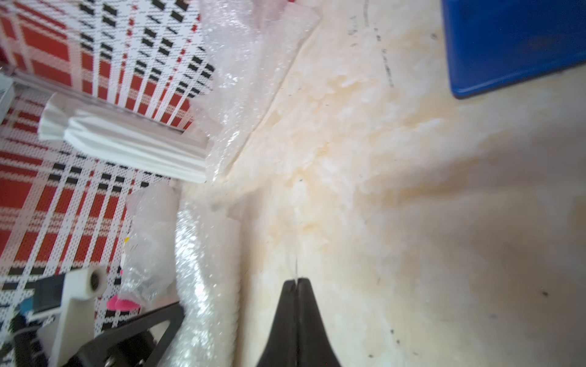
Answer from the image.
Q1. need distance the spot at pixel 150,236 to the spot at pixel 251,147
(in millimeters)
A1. 279 millimetres

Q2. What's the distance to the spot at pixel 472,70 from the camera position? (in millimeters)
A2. 121 millimetres

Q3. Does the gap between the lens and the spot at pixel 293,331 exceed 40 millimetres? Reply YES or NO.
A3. YES

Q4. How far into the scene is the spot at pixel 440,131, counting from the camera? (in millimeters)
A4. 140 millimetres

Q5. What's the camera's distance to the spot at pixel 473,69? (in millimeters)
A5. 120 millimetres

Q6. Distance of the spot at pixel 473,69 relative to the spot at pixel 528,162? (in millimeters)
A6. 56 millimetres

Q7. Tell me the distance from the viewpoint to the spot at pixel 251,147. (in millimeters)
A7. 342 millimetres

